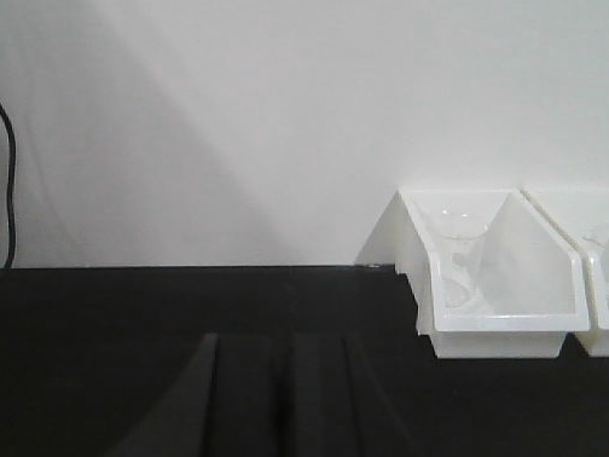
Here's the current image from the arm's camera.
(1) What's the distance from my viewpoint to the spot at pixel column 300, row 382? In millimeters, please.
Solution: about 94 millimeters
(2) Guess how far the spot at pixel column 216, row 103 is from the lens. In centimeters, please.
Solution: about 72.1 centimeters
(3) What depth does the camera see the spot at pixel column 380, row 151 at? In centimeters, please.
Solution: about 75.8 centimeters
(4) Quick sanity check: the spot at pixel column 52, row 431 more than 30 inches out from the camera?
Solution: no
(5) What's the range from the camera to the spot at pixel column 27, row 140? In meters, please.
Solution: about 0.727 meters
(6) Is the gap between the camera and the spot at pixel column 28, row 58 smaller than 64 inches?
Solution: yes
